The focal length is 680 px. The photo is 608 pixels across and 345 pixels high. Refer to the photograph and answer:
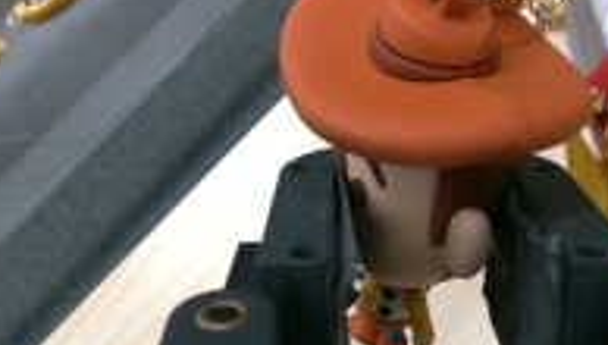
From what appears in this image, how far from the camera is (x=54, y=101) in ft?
6.557

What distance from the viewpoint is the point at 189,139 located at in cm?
163.6

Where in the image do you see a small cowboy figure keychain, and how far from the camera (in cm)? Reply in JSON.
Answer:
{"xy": [421, 158], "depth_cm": 7.4}

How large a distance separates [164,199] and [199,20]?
57.7 cm

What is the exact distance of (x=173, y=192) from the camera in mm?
1564

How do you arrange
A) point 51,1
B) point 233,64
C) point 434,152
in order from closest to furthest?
1. point 434,152
2. point 233,64
3. point 51,1

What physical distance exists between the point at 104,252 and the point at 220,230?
124.5cm

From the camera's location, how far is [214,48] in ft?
5.840

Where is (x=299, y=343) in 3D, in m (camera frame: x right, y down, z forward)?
(0.000, 0.019, 0.075)

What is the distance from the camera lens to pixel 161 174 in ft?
5.303

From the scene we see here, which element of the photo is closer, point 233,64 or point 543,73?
point 543,73

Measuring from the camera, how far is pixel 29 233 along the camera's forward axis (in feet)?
5.648

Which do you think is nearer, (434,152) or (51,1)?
(434,152)

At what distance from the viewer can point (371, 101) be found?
0.076 m

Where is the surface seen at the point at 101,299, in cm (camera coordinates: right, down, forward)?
(-11.7, 7.4, 40.8)

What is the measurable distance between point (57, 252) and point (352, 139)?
167.4 centimetres

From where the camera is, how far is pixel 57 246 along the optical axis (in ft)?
5.395
